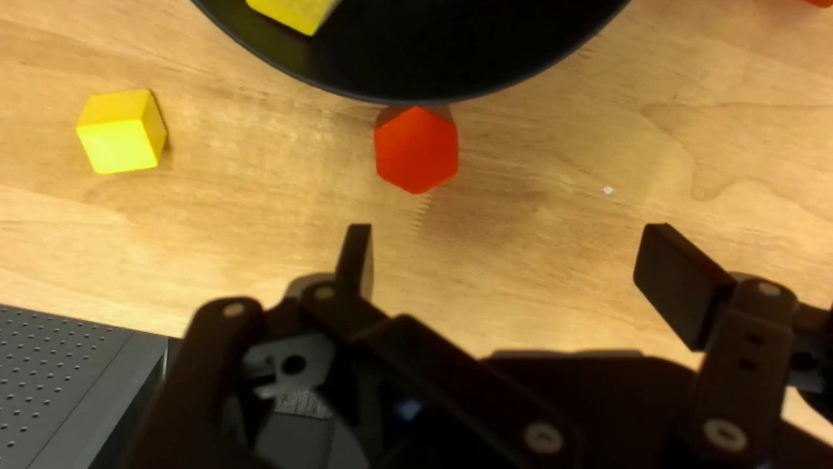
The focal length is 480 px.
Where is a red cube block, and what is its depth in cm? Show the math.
Position in the image: (417, 151)
Edge pixels: (375, 151), (459, 150)
Apparent size = √((459 − 375)² + (151 − 150)²) = 84 px
True size ≈ 3.7 cm
Depth = focal length × true size / apparent size = 480 × 3.7 / 84 = 21.1 cm
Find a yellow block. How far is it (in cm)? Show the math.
Position in the image: (122, 133)
Edge pixels: (116, 92), (126, 171)
Apparent size = √((126 − 116)² + (171 − 92)²) = 80 px
True size ≈ 3.7 cm
Depth = focal length × true size / apparent size = 480 × 3.7 / 80 = 22.2 cm
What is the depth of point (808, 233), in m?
0.262
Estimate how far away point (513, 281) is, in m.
0.269
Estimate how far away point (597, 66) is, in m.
0.226
